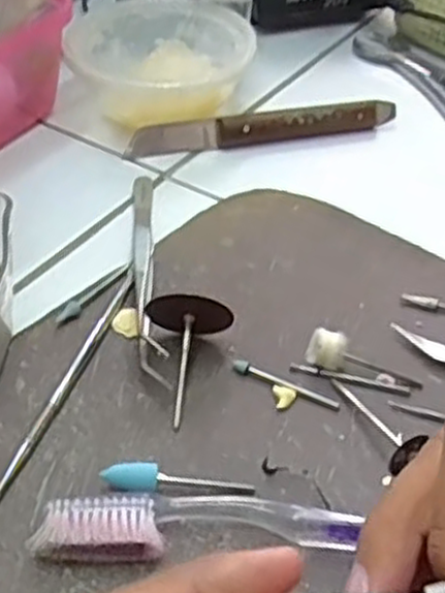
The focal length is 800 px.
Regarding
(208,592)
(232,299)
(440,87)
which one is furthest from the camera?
(440,87)

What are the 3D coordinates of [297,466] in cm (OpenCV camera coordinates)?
(2.5, 5.7, 27.8)

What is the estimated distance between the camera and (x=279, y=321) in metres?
0.333

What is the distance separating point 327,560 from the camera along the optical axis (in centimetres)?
25.5

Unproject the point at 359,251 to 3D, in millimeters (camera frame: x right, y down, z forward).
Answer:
(60, -20, 365)

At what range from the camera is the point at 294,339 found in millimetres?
328

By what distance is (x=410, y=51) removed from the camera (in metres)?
0.528

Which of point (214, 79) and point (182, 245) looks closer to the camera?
point (182, 245)

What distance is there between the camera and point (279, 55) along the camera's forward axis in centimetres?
51.6

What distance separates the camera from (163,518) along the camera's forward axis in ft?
0.840

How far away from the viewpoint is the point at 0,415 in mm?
285

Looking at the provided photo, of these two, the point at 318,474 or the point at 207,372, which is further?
the point at 207,372

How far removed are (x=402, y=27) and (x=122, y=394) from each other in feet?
1.138

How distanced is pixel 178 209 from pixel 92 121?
0.088 metres

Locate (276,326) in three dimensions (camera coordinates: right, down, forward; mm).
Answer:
(21, 12, 332)

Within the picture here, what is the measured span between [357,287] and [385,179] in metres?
0.117

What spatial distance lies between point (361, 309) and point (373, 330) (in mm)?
13

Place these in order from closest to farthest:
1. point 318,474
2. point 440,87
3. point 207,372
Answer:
point 318,474 < point 207,372 < point 440,87

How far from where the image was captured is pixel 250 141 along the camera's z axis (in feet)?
1.416

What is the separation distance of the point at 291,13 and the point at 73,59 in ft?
0.613

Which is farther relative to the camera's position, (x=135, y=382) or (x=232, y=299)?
(x=232, y=299)

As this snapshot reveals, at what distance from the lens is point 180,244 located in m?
0.364

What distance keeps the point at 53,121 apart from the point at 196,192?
0.342 ft
